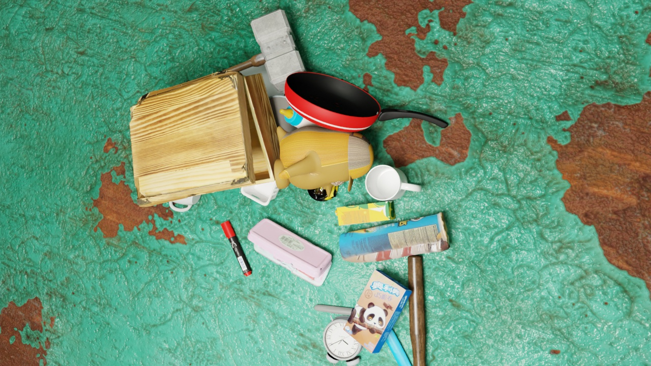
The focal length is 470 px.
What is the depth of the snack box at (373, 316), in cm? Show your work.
Edge pixels: (393, 279), (359, 342)
Actual span across the line of sight ≈ 15.3 cm
Span in pixels = √((393 − 359)² + (342 − 279)²) = 72 px
Distance = focal length × actual span / span in pixels = 470 × 15.3 / 72 = 99.9 cm
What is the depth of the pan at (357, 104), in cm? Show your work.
Edge pixels: (281, 111), (445, 127)
Actual span across the line of sight ≈ 35.4 cm
Span in pixels = √((445 − 281)² + (127 − 111)²) = 165 px
Distance = focal length × actual span / span in pixels = 470 × 35.4 / 165 = 100.8 cm
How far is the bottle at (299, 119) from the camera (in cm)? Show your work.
Edge pixels: (279, 110), (316, 125)
Actual span across the line of sight ≈ 8.9 cm
Span in pixels = √((316 − 279)² + (125 − 110)²) = 40 px
Distance = focal length × actual span / span in pixels = 470 × 8.9 / 40 = 104.6 cm
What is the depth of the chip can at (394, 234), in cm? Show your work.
Edge pixels: (340, 252), (446, 230)
Actual span across the line of sight ≈ 23.3 cm
Span in pixels = √((446 − 340)² + (252 − 230)²) = 108 px
Distance = focal length × actual span / span in pixels = 470 × 23.3 / 108 = 101.4 cm
